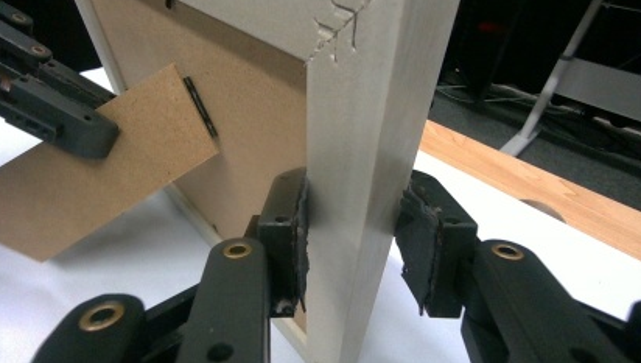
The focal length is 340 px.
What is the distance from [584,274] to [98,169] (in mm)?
338

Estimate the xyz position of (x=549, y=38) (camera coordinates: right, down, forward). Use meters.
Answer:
(1.021, -0.638, 1.503)

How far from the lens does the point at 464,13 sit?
1.64m

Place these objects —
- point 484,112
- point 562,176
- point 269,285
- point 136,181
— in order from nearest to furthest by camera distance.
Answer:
1. point 269,285
2. point 136,181
3. point 562,176
4. point 484,112

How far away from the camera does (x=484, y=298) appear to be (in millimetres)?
65

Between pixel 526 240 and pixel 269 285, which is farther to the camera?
pixel 526 240

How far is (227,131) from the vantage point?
0.17 m

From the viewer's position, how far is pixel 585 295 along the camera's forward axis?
239 mm

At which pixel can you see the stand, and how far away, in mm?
[106, 175], 192 mm

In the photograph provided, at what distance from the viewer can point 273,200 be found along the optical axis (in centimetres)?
8.5

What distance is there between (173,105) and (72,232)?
11.1 cm

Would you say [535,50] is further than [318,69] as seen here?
Yes

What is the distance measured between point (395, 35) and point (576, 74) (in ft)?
5.27

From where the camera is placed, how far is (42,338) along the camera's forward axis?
0.20 m

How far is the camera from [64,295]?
0.22m

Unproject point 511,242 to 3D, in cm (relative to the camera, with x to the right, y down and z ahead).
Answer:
(4.1, 1.3, 7.3)

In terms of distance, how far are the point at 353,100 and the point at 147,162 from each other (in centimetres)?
15.8

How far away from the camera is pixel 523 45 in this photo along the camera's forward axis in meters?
1.59
